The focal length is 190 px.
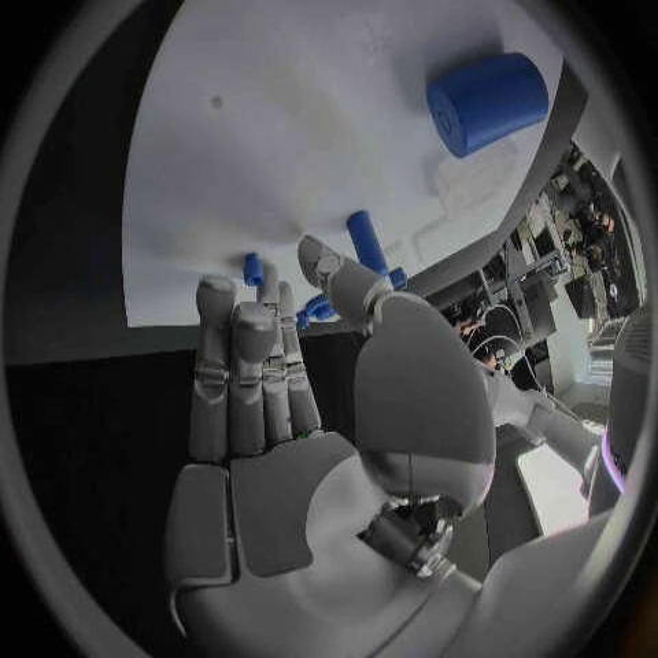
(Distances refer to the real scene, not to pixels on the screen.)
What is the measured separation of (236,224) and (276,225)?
0.081 feet

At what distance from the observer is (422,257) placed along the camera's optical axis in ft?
0.814

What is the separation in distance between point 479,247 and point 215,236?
472 millimetres

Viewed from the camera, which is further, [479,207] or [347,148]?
[479,207]

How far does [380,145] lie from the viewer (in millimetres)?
78

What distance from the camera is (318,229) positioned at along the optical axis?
0.124 metres

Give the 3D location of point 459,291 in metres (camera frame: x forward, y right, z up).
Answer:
(1.184, 1.048, 0.224)

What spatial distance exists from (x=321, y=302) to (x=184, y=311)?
0.169m

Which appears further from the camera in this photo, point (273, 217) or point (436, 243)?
point (436, 243)

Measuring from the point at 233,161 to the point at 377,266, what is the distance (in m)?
0.088

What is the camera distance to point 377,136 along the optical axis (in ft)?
0.237

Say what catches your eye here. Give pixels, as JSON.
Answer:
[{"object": "cylinder", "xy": [488, 100]}]

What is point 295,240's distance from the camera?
0.412 ft

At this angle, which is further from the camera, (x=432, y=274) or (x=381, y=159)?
(x=432, y=274)

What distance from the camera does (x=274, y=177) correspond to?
7.6 cm

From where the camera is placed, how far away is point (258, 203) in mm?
85

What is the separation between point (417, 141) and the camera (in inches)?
3.09

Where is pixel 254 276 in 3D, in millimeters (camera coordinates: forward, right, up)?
(110, -44, 26)
